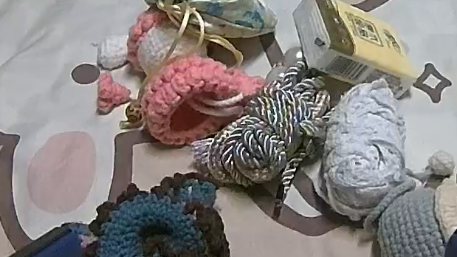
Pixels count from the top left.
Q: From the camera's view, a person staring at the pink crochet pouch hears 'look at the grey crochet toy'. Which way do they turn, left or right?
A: right
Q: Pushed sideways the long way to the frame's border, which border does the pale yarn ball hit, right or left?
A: left
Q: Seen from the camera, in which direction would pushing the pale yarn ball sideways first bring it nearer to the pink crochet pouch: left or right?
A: left
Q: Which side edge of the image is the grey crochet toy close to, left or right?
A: right
